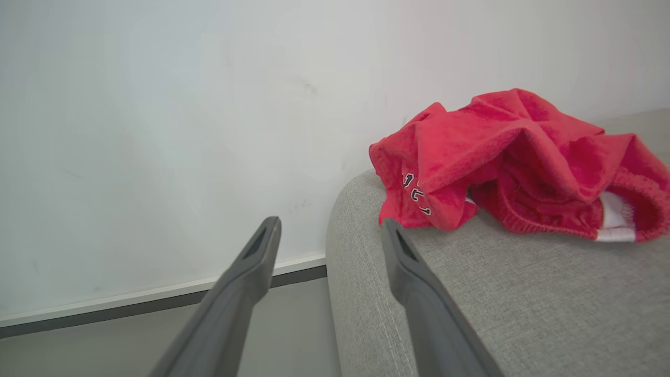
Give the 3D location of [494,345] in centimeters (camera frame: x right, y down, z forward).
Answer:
(8.8, 7.3, 13.1)

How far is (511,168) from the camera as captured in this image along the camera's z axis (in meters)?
0.173

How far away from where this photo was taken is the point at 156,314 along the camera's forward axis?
23.36 inches

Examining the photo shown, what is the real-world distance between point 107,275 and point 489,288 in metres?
0.709

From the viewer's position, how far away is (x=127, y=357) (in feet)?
1.684

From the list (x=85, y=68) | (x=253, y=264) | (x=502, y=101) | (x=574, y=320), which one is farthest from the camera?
(x=85, y=68)

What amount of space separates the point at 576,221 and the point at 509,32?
0.391 meters

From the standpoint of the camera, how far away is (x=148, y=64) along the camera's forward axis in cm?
35.3

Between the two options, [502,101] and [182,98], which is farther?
[182,98]

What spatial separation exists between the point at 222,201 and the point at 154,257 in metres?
0.208

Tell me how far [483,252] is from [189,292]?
0.618 metres

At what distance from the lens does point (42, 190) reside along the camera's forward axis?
0.423 meters

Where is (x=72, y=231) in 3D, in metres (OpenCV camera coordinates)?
(-0.498, 0.044, 0.473)

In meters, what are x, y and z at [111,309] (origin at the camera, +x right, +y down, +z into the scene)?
(-0.524, 0.242, 0.591)

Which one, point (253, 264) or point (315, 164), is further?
point (315, 164)

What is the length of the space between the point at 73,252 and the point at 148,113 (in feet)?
1.168

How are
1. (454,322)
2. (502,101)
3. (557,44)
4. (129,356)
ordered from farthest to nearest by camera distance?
(129,356)
(557,44)
(502,101)
(454,322)

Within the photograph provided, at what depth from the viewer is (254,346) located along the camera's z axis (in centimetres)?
50.4

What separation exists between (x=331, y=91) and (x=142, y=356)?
641 mm

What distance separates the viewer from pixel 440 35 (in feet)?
1.255

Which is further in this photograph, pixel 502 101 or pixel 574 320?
pixel 502 101

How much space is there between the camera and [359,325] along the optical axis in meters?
0.200

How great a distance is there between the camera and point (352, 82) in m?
0.404
